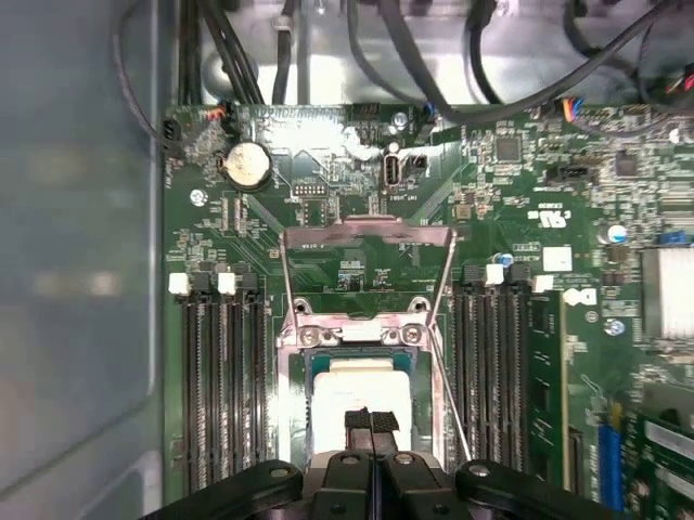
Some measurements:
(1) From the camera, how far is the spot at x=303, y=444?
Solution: 19.6 cm
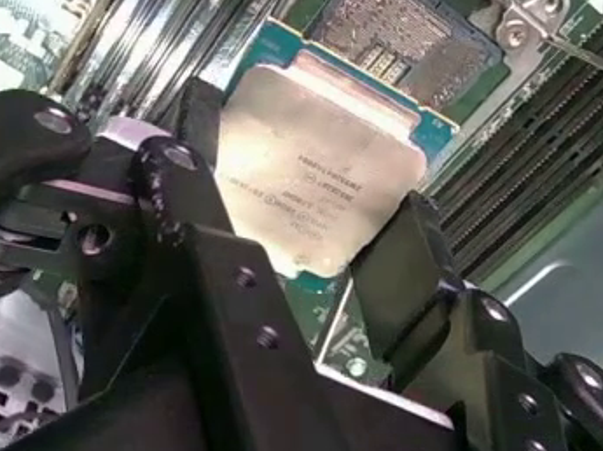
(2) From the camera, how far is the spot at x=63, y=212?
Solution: 10.1 cm
